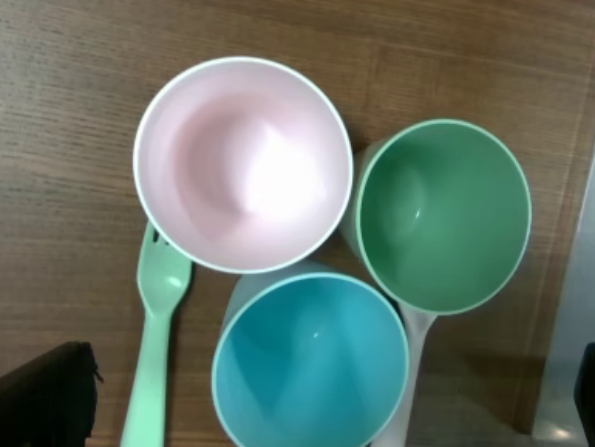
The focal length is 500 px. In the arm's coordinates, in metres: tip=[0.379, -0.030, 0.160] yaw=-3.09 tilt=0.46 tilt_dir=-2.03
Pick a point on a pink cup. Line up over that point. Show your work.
Pink cup: pixel (243, 150)
Where the gripper would land: (278, 268)
Error right in the picture ≈ -0.009 m
Error up in the picture ≈ 0.044 m
Picture right, in the arm's axes = (cos(yaw), sin(yaw)) = (cos(-3.09), sin(-3.09)) = (-0.999, -0.052)
Picture up, in the arm's axes = (-sin(yaw), cos(yaw)) = (0.052, -0.999)
Move = error right * picture right + error up * picture up = -0.009 * (-0.999, -0.052) + 0.044 * (0.052, -0.999) = (0.011, -0.043) m
New position = tip + move = (0.379, -0.030) + (0.011, -0.043) = (0.390, -0.073) m
Distance to move = sqrt(0.011^2 + (-0.043)^2) = 0.044 m
Lined up before moving (within 0.02 m)? 0.044 >= 0.02, so no
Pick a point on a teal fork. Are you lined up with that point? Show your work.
Teal fork: pixel (164, 265)
Where the gripper would land: (278, 268)
Error right in the picture ≈ -0.047 m
Error up in the picture ≈ -0.013 m
Picture right, in the arm's axes = (cos(yaw), sin(yaw)) = (cos(-3.09), sin(-3.09)) = (-0.999, -0.052)
Picture up, in the arm's axes = (-sin(yaw), cos(yaw)) = (0.052, -0.999)
Move = error right * picture right + error up * picture up = -0.047 * (-0.999, -0.052) + (-0.013) * (0.052, -0.999) = (0.046, 0.015) m
New position = tip + move = (0.379, -0.030) + (0.046, 0.015) = (0.425, -0.015) m
Distance to move = sqrt(0.046^2 + 0.015^2) = 0.048 m
Lined up (within 0.02 m)? 0.048 >= 0.02, so no
